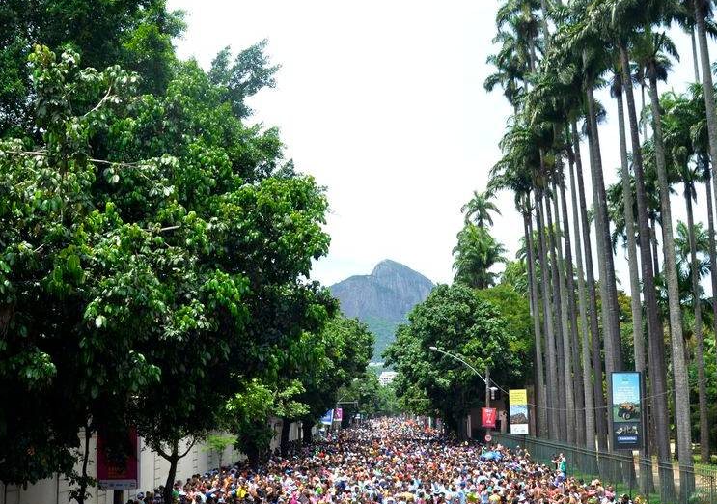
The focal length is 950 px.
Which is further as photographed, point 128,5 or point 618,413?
point 618,413

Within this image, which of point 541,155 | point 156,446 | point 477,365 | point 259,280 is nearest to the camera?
point 259,280

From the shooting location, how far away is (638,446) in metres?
32.7

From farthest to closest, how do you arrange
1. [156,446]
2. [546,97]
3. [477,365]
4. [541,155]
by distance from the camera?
[477,365]
[541,155]
[546,97]
[156,446]

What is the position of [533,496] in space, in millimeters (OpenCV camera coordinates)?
(5111, 7160, 27859)

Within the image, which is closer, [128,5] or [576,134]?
[128,5]

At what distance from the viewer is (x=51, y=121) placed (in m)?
12.2

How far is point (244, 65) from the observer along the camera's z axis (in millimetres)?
35849

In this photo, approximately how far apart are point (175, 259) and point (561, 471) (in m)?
32.0

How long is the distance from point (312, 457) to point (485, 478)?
75.7ft

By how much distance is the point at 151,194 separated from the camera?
579 inches

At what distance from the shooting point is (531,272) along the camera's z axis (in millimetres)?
66429

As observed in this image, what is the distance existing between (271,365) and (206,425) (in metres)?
8.90

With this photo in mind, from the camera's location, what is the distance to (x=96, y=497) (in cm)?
2978

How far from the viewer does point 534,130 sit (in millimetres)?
54058

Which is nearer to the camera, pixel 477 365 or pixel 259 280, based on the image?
pixel 259 280

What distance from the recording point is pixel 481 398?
74.3 m

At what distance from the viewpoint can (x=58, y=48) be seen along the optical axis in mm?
20217

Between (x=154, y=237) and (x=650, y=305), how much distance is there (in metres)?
29.0

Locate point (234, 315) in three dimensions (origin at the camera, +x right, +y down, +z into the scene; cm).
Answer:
(-220, 112, 1678)

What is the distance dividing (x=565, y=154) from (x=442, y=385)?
72.8ft

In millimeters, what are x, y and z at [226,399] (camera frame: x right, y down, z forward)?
(-3198, 3559, 22980)

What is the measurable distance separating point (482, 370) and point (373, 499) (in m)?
42.0
